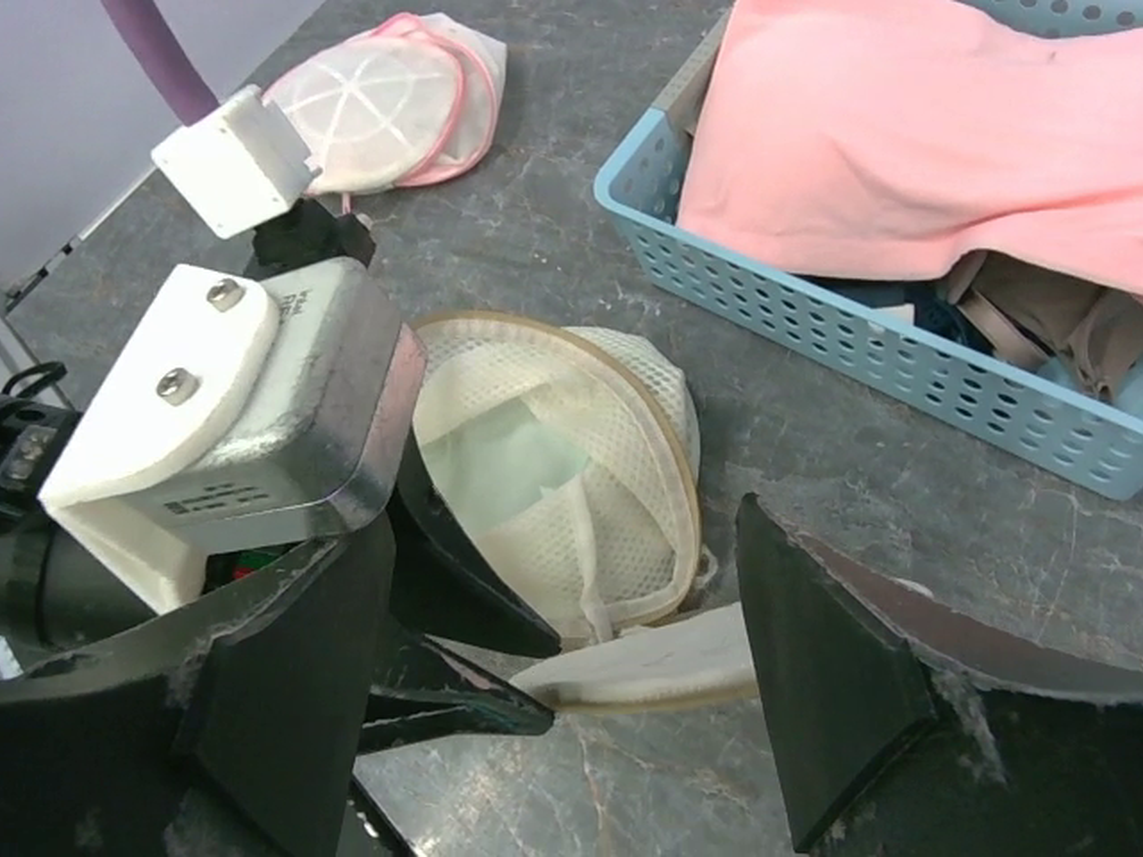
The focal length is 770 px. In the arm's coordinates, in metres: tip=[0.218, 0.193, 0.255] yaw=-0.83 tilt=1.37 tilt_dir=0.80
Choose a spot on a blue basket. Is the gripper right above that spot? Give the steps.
Blue basket: at (1045, 429)
Spot straight below the gripper: (721, 695)
Gap right in the picture ≈ 0.149 m
Gap up in the picture ≈ 0.094 m
Picture right, in the arm's axes = (cos(yaw), sin(yaw)) = (cos(-0.83), sin(-0.83)) = (0.675, -0.738)
Picture up, in the arm's axes = (-sin(yaw), cos(yaw)) = (0.738, 0.675)
Move = gap right × picture right + gap up × picture up = 0.149 × (0.675, -0.738) + 0.094 × (0.738, 0.675) = (0.170, -0.047) m
Target = tip + move = (0.218, 0.193) + (0.170, -0.047) = (0.388, 0.146) m
Length of the move = √(0.170² + (-0.047)²) = 0.176 m
Lined up (within 0.02 m)? 0.176 ≥ 0.02, so no
